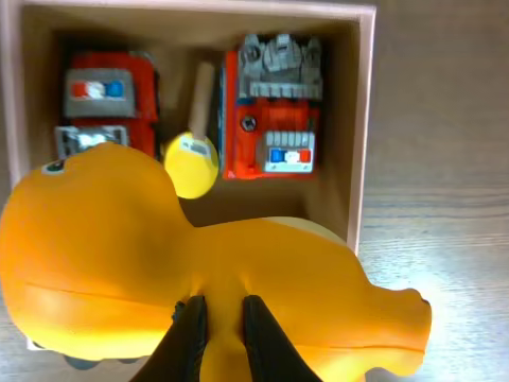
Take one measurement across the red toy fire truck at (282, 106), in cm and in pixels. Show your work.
Real size ≈ 6.8 cm
Edges: (221, 106), (319, 106)
Size in the image = 319 − 221 = 98 px
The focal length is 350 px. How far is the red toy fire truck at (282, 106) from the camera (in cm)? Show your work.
Depth = focal length × real size / size in the image = 350 × 6.8 / 98 = 24.3 cm
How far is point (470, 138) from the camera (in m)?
0.305
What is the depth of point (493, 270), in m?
0.329
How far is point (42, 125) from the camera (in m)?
0.199
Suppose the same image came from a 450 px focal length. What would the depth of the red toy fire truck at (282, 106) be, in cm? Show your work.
Depth = focal length × real size / size in the image = 450 × 6.8 / 98 = 31.2 cm
